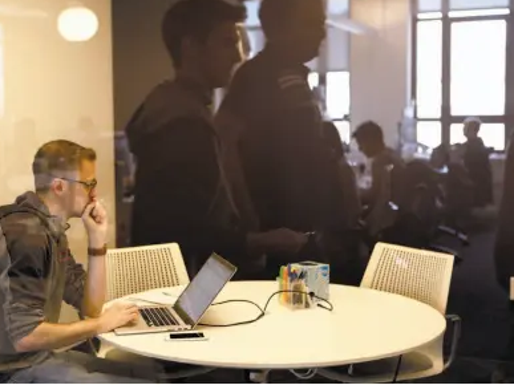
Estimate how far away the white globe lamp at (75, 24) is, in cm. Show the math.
Edge pixels: (57, 24), (98, 24)
Real size: about 22.7 cm
Size in the image = 98 - 57 = 41 px
Focal length: about 750 px
Depth = focal length * real size / size in the image = 750 * 22.7 / 41 = 415.2 cm
